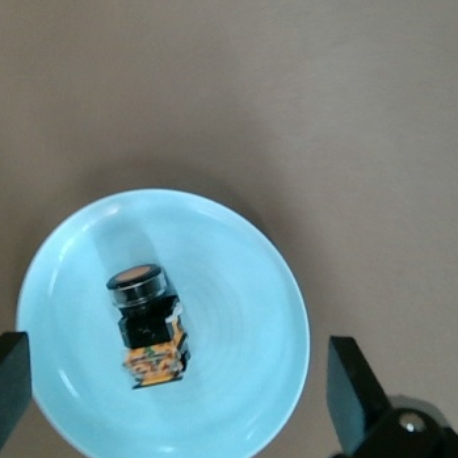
1. gripper pushed 30 cm where it points... still short of the plate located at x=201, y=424? Return a boolean.
false
2. For a straight-on approach to the plate, what lateral and vertical repositioning does the gripper need first? Roughly is fine.
Adjust 0 cm right and 13 cm down.
